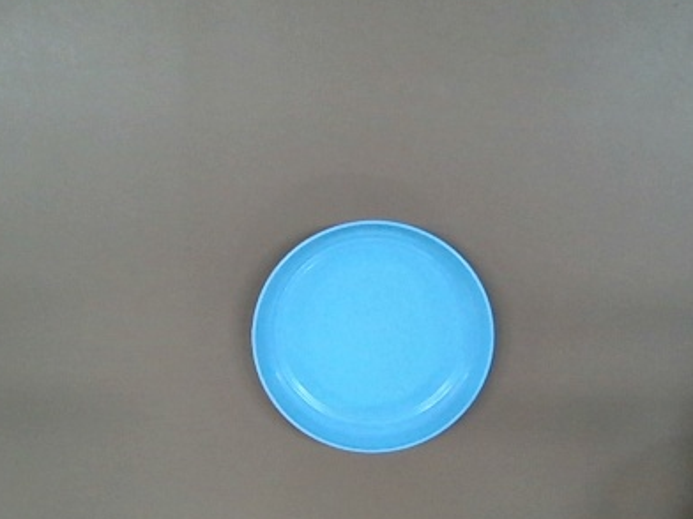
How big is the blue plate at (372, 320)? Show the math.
Physical span: about 19.9 cm
Edges: (253, 336), (494, 336)
Span in pixels = 494 - 253 = 241 px
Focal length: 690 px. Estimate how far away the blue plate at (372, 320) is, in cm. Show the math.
Distance = focal length * physical span / span in pixels = 690 * 19.9 / 241 = 57.0 cm
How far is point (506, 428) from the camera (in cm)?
60.9
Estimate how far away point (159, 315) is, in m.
0.586
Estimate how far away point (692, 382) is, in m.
0.598
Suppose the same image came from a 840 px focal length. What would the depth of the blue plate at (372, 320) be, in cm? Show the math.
Distance = focal length * physical span / span in pixels = 840 * 19.9 / 241 = 69.4 cm
